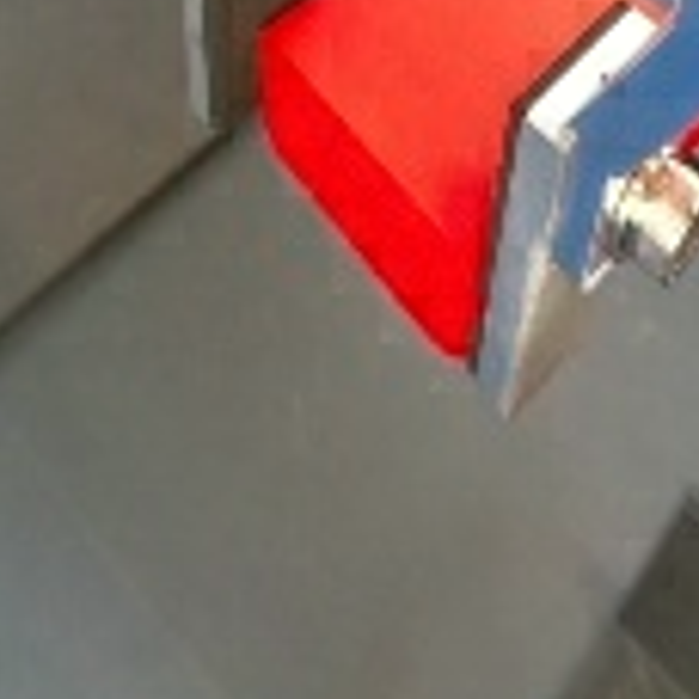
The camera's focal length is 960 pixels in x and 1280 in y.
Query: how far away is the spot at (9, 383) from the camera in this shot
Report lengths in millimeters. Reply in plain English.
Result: Seen from the camera, the spot at (9, 383) lies at a depth of 337 millimetres.
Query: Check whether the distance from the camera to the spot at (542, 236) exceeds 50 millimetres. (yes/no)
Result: yes
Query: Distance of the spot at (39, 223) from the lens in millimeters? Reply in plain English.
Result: Looking through the camera, the spot at (39, 223) is about 344 millimetres away.
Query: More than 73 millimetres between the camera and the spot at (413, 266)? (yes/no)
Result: yes
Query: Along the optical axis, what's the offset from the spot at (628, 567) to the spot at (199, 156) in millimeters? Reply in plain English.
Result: Depth-wise, the spot at (199, 156) exceeds the spot at (628, 567) by 66 millimetres.
